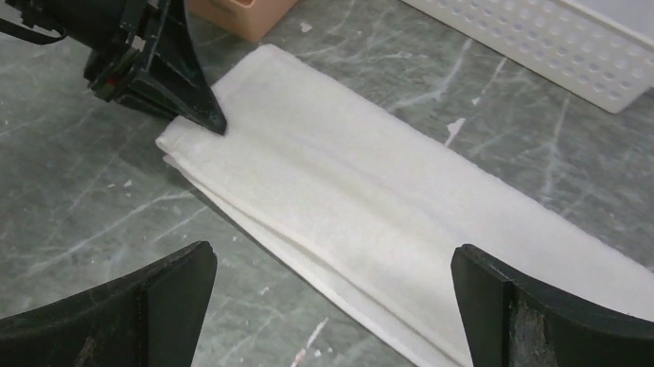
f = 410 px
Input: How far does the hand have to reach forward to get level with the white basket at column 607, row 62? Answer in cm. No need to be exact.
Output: 23 centimetres from the fingertips.
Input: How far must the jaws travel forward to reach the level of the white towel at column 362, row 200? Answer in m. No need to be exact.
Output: Approximately 0.13 metres.
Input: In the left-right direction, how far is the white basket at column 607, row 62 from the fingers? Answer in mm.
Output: About 222 millimetres right.
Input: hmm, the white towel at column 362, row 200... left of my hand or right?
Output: Should be right.
